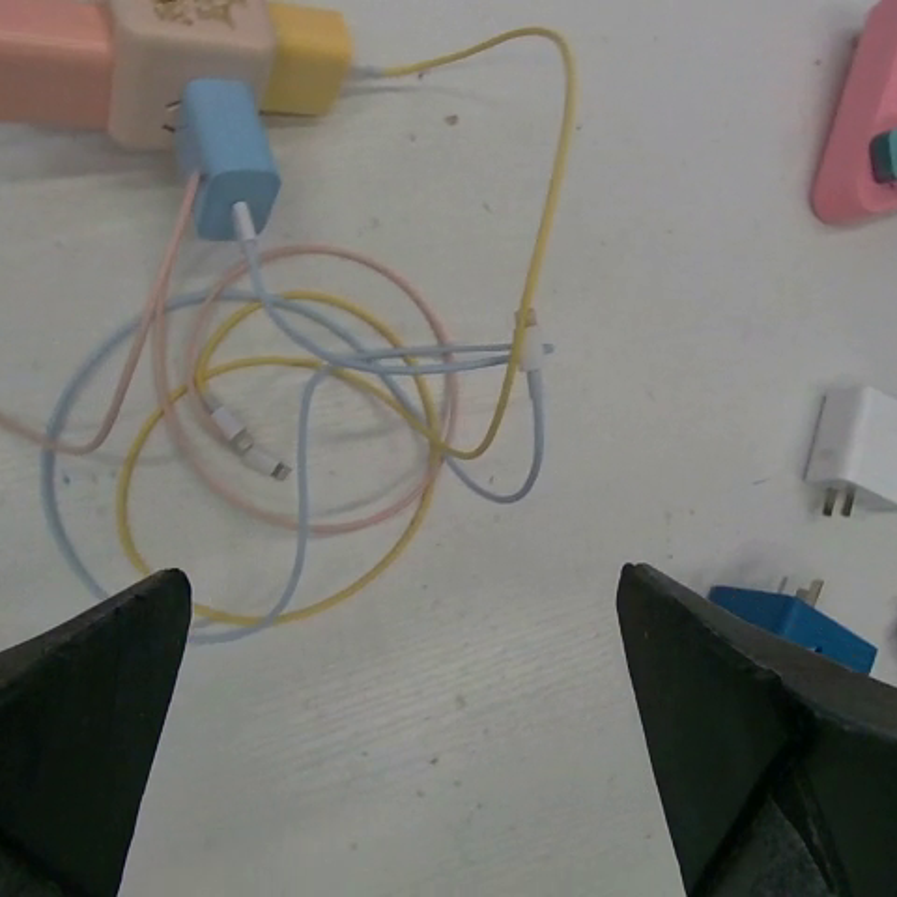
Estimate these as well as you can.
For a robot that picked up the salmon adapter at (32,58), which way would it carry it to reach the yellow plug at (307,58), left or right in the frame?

right

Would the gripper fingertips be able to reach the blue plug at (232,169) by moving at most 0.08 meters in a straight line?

no

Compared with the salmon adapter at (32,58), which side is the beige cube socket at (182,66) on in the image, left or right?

right

